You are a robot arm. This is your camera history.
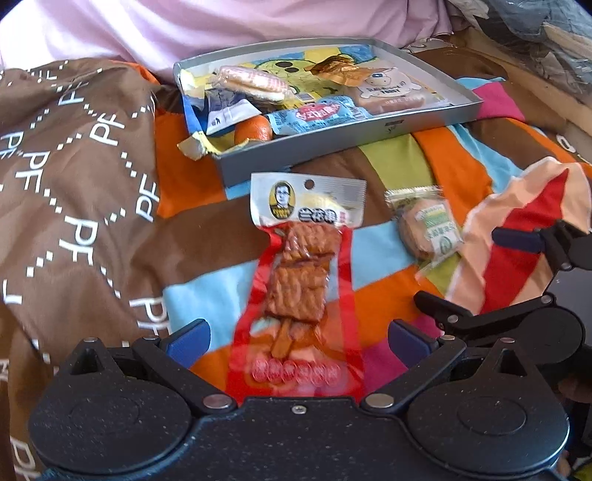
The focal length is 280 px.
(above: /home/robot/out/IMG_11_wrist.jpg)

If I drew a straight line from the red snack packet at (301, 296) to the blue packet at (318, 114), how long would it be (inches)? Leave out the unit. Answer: 6.2
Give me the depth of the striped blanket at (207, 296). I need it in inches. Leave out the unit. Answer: 6.5
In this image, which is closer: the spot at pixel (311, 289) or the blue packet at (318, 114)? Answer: spot at pixel (311, 289)
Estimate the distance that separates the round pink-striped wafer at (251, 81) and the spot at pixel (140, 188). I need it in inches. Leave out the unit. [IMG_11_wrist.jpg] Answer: 5.4
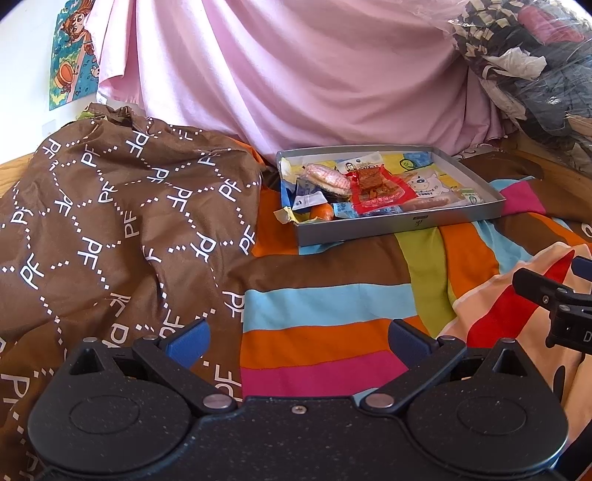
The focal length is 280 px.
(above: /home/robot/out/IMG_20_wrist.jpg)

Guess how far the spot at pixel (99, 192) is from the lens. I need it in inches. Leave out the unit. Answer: 11.0
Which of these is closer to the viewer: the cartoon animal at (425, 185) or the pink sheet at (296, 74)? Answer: cartoon animal
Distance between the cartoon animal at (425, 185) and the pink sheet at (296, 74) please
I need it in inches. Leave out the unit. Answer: 13.7
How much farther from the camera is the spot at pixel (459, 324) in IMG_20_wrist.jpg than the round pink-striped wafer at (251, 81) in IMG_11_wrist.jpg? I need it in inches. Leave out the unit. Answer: 1.8
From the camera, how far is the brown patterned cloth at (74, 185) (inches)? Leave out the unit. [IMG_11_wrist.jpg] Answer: 5.3
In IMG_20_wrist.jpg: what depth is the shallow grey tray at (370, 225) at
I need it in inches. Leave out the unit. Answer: 13.4
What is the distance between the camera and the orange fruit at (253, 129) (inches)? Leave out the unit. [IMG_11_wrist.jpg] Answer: 7.8
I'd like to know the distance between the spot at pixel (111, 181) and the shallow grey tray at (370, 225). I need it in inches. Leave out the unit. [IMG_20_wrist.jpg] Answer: 13.5
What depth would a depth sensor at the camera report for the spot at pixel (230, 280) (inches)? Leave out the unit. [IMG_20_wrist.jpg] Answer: 11.9
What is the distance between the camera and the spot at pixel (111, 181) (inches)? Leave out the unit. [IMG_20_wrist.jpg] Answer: 11.5
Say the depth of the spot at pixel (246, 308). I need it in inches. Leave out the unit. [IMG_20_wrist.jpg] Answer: 11.0
